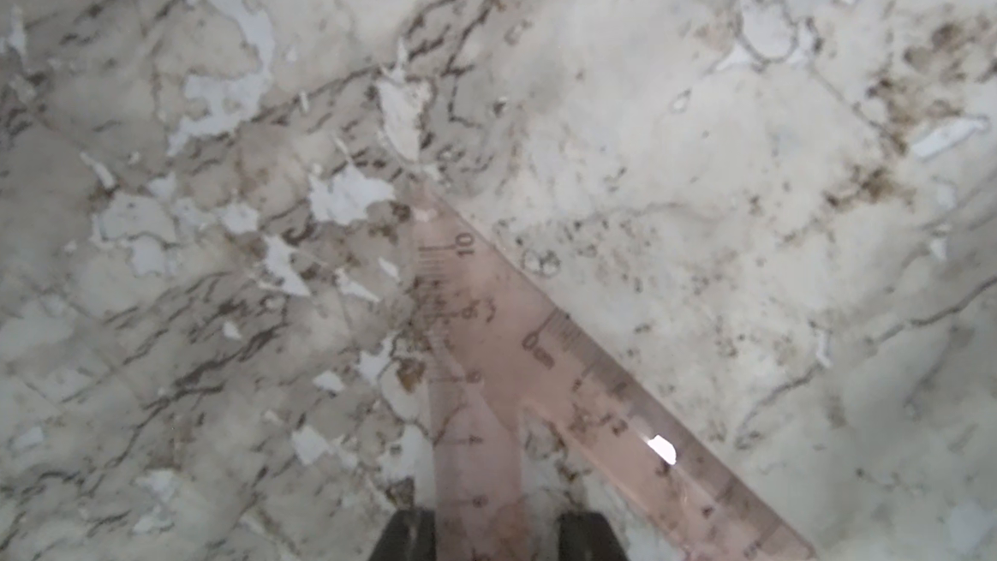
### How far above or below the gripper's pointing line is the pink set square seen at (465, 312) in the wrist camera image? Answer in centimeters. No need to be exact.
up: 3

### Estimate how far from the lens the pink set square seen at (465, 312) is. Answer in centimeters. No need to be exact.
9

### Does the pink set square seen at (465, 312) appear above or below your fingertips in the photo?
above

